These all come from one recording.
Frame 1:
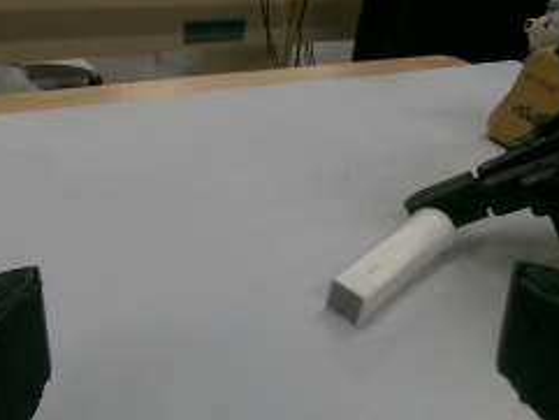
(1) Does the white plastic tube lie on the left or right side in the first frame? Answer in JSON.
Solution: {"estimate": "right"}
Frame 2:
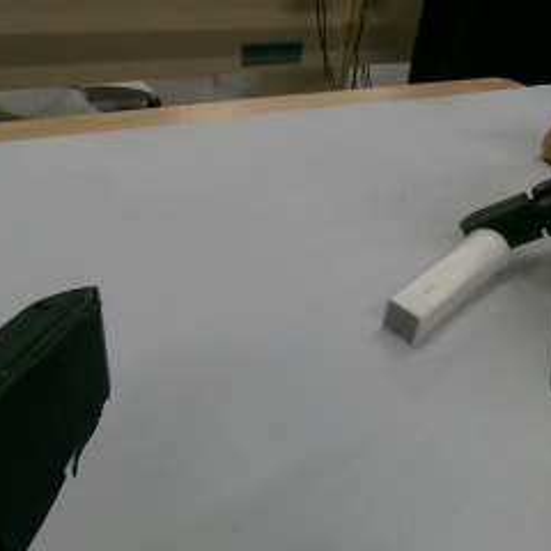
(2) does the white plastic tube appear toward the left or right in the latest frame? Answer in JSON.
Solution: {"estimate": "right"}
